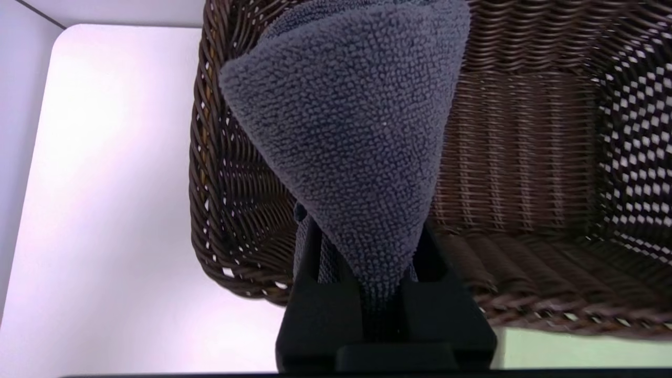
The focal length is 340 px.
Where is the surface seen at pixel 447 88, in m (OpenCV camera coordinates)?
(0.026, -0.024, 0.079)

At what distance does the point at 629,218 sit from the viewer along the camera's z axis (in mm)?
226

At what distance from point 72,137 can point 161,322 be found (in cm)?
19.5

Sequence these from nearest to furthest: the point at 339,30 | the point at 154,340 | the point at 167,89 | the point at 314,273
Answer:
the point at 339,30, the point at 314,273, the point at 154,340, the point at 167,89

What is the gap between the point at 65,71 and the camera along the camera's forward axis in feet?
1.08

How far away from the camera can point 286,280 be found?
0.18 meters

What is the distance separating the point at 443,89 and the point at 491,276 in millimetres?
140

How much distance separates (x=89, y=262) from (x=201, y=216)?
19.6cm

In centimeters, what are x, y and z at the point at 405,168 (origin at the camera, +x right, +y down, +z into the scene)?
(1.6, -0.5, 7.8)

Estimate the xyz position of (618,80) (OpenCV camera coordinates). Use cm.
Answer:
(20.3, -7.9, 24.0)

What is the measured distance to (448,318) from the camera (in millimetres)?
72

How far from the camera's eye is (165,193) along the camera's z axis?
0.30 meters

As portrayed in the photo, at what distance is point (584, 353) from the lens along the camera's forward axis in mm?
245

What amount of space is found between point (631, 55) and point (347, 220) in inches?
10.35

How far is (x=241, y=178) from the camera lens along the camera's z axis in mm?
211

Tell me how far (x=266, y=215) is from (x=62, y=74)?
0.903 feet

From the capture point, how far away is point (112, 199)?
30.7 centimetres

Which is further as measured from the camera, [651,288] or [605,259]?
[605,259]

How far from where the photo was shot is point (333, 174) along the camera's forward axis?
78mm

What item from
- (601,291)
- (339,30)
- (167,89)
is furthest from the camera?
(167,89)

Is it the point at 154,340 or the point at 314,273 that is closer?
the point at 314,273

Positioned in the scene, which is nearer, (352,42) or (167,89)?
(352,42)

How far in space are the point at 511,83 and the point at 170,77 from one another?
297 mm
